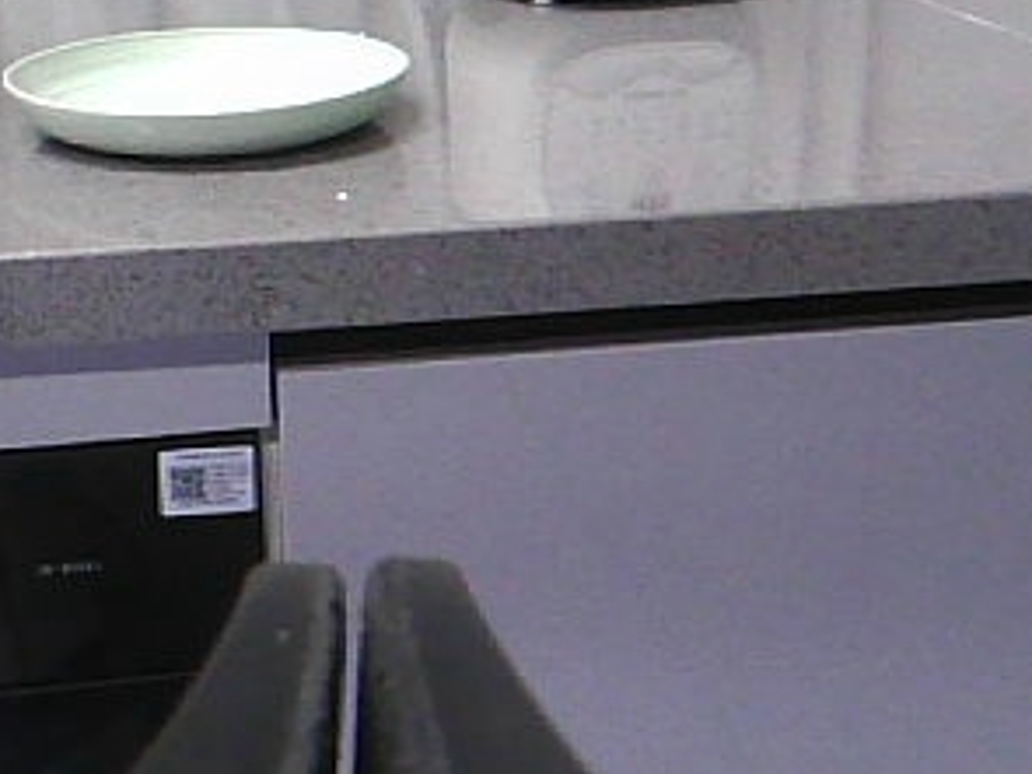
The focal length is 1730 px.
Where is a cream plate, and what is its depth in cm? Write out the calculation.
Pixel: (120, 85)
Edge pixels: (16, 101), (397, 83)
Size in pixels = √((397 − 16)² + (101 − 83)²) = 381 px
True size ≈ 18.1 cm
Depth = focal length × true size / size in pixels = 1730 × 18.1 / 381 = 82.2 cm
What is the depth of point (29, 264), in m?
0.68
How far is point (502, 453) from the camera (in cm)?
72.6
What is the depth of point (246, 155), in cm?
78.2
